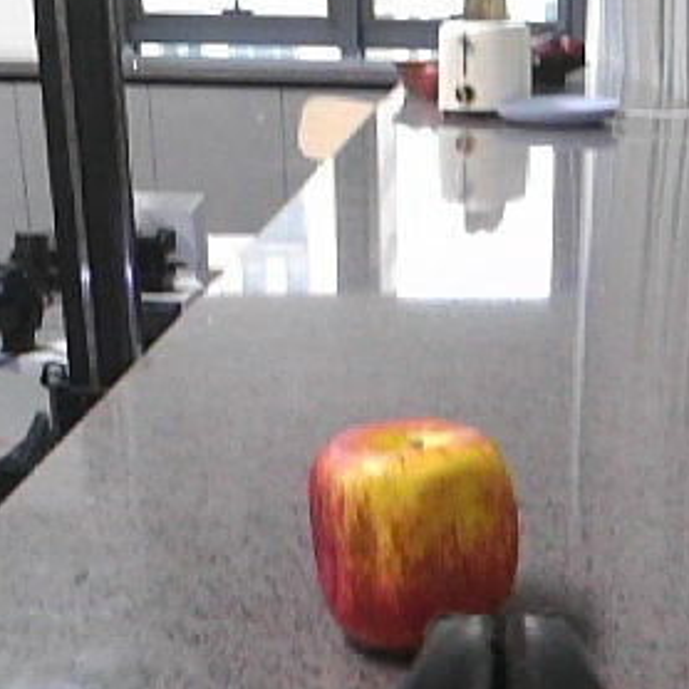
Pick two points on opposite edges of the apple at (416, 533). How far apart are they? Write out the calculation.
True span ≈ 6.5 cm
Opposite edges: (316, 550), (519, 516)
Span in pixels = √((519 - 316)² + (550 - 516)²) = 206 px
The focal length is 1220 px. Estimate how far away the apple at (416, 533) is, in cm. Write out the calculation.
Distance = focal length · true span / span in pixels = 1220 · 6.5 / 206 = 38.5 cm
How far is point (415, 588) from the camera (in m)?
0.366
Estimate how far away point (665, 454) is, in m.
0.535
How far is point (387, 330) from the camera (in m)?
0.749
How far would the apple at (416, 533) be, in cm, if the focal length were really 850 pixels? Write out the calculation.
Distance = focal length · true span / span in pixels = 850 · 6.5 / 206 = 26.8 cm
